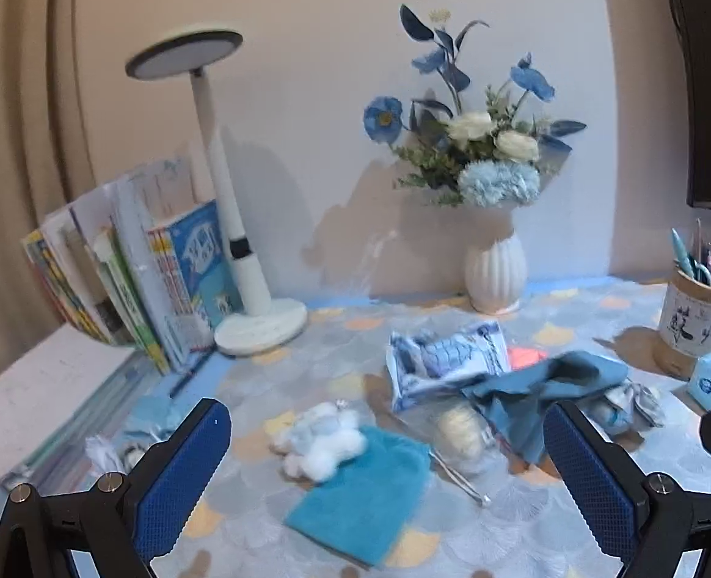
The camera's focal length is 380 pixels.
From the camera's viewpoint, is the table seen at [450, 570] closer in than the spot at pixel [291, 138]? Yes
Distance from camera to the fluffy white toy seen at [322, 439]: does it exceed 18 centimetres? Yes
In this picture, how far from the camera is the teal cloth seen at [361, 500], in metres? Approx. 0.274 metres
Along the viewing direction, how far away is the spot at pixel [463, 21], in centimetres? Approx. 42.3 centimetres
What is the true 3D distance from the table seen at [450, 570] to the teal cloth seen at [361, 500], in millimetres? Approx. 94 millimetres
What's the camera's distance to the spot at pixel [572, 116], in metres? Approx. 0.456 metres
